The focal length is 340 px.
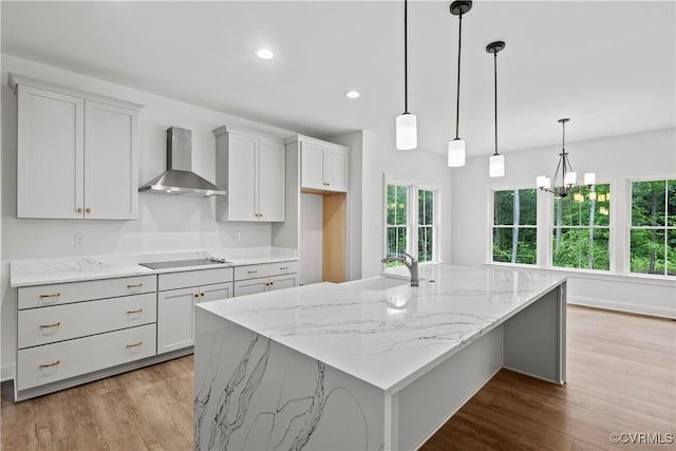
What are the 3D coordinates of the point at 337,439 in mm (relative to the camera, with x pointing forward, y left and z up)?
(1043, 2, -651)

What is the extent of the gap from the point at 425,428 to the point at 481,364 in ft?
2.91

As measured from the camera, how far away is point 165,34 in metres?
2.40

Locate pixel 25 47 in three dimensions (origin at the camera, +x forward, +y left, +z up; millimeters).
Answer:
(2578, 2342, 1339)

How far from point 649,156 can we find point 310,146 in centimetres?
480

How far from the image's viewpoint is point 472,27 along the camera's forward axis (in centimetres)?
233

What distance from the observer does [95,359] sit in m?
2.70

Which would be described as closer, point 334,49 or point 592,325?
point 334,49

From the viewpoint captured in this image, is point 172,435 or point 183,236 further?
point 183,236

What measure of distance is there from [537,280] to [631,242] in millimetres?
3878

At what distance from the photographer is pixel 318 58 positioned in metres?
2.76

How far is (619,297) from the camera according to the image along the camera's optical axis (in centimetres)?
509

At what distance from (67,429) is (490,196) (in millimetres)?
6530

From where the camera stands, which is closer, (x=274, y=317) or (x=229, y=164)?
(x=274, y=317)

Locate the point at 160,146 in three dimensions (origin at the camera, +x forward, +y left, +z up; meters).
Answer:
(3.55, 1.84, 0.82)

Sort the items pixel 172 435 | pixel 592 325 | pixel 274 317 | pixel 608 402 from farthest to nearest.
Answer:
pixel 592 325 → pixel 608 402 → pixel 172 435 → pixel 274 317

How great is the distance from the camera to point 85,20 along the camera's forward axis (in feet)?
7.35

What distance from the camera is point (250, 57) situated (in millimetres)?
2732

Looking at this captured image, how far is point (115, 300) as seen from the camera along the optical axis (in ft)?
9.18

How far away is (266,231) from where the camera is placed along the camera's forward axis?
14.8ft

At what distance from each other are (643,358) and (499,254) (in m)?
3.24

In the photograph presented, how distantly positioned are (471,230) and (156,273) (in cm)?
552

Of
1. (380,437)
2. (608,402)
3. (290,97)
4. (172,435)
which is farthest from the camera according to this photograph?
(290,97)
